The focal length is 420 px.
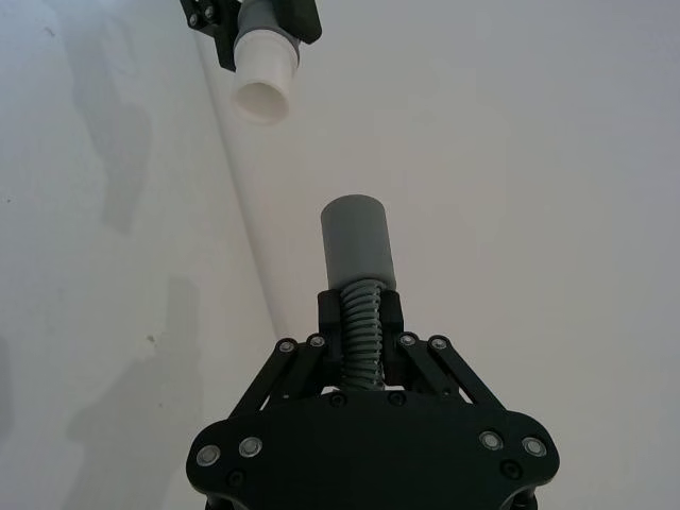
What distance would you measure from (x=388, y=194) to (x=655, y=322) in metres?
0.31

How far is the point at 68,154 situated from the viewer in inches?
11.76

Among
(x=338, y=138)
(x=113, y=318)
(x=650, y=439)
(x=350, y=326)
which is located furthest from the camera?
(x=338, y=138)

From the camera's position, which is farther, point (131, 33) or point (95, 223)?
point (131, 33)

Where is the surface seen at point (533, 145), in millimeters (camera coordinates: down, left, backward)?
(-128, -228, -483)

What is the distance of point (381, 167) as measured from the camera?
541 mm

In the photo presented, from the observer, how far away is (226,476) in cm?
9.8

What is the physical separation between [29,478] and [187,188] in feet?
0.95

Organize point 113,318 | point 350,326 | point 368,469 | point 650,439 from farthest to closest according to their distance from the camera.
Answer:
point 650,439 > point 113,318 > point 350,326 > point 368,469

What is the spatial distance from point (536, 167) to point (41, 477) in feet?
1.66

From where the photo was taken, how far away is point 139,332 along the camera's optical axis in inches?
10.96

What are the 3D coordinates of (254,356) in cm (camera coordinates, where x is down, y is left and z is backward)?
(9.5, 7.7, -39.1)

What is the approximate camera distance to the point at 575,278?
446mm

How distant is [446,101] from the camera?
1.713 ft

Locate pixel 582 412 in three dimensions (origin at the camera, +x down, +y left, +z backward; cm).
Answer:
(15.7, -24.5, -41.4)

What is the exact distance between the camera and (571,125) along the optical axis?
0.47 meters

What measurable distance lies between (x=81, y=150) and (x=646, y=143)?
1.794ft

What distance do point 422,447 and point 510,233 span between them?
40.9cm

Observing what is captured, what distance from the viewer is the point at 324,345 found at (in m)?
0.15

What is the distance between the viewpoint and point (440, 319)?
473 mm

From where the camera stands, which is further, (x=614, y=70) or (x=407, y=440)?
(x=614, y=70)

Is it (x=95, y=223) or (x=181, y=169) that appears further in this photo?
(x=181, y=169)

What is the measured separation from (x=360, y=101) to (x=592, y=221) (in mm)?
318
